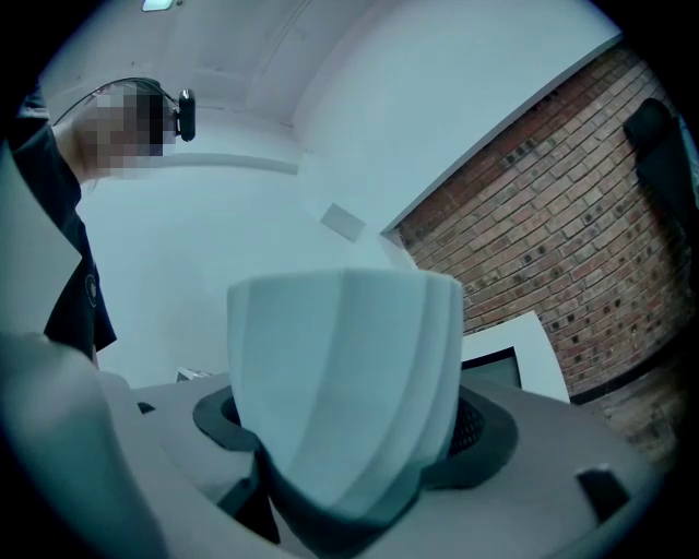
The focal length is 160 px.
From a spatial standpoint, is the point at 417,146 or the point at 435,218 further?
the point at 435,218

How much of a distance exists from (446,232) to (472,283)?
11.38 inches

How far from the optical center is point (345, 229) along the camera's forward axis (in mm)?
897

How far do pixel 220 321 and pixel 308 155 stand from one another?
107.0 centimetres

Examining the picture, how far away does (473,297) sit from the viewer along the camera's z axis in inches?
28.02

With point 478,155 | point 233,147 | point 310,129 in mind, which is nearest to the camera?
point 478,155

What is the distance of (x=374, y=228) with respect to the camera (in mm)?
874

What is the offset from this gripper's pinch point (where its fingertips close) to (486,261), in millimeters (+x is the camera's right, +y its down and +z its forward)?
(645, -144, 534)

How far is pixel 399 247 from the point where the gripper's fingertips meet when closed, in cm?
90.4

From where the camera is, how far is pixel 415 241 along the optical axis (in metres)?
0.88

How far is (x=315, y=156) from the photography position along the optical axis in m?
0.97

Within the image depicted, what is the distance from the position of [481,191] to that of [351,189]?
713 mm

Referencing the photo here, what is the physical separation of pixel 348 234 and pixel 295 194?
406 mm

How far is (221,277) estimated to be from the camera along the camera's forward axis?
1.588 ft

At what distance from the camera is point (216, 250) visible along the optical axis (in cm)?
50.9

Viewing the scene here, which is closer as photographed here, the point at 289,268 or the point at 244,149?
the point at 289,268

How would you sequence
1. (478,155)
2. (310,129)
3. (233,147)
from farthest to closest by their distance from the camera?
1. (310,129)
2. (233,147)
3. (478,155)

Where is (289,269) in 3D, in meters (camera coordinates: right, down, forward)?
(-0.246, -0.048, 0.653)

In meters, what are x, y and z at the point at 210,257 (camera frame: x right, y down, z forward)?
(-0.501, -0.086, 0.486)

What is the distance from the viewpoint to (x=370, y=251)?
87.3cm

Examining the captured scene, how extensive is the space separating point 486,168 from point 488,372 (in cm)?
82.7

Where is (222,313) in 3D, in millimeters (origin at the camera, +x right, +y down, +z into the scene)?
(-400, 104, 438)

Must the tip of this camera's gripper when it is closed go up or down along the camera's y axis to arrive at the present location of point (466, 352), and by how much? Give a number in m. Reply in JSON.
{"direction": "down", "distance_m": 0.205}

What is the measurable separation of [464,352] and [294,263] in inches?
29.65

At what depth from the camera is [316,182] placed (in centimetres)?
87.2

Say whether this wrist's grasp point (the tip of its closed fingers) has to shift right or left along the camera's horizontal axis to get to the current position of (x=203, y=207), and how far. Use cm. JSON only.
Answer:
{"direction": "left", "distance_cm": 62.2}

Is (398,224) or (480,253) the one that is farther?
(398,224)
